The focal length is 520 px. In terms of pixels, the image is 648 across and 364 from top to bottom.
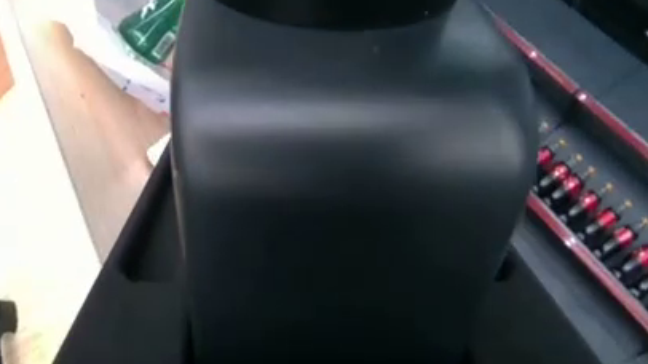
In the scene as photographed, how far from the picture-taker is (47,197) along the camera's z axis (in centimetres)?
29.8

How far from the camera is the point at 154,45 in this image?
0.600 metres

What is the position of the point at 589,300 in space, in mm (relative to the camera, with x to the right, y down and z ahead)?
(935, 419, 2018)

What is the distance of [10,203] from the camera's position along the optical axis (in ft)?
1.005

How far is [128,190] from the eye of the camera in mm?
385

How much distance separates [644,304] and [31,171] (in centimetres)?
210.5

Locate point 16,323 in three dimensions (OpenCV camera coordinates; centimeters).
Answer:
(-17.4, 8.1, 28.2)

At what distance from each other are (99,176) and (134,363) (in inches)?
12.73

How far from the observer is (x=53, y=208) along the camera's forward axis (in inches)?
11.56

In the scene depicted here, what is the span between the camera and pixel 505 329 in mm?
77

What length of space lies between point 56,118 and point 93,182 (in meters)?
0.053

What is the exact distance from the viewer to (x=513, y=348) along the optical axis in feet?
0.246

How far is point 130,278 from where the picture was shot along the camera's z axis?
0.078m

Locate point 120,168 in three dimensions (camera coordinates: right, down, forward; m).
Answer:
(-0.161, -0.010, 0.395)

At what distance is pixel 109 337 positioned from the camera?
0.069m
